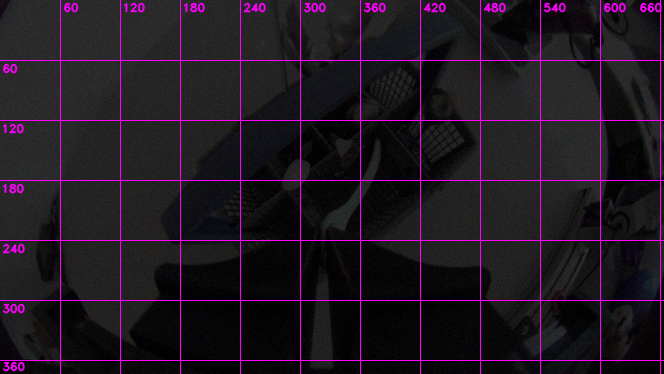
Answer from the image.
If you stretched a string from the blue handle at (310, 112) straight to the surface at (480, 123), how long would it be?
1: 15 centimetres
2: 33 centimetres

2

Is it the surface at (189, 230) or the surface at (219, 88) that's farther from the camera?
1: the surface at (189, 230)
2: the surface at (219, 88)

2

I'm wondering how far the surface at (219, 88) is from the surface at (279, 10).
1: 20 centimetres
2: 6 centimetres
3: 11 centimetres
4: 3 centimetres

1

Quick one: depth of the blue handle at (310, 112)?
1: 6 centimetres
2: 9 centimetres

2

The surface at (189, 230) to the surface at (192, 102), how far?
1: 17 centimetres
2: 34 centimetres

2

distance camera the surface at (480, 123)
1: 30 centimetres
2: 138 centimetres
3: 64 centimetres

1

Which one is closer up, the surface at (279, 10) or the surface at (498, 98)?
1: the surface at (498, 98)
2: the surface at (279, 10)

1

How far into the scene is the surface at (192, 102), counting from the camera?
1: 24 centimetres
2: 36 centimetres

2

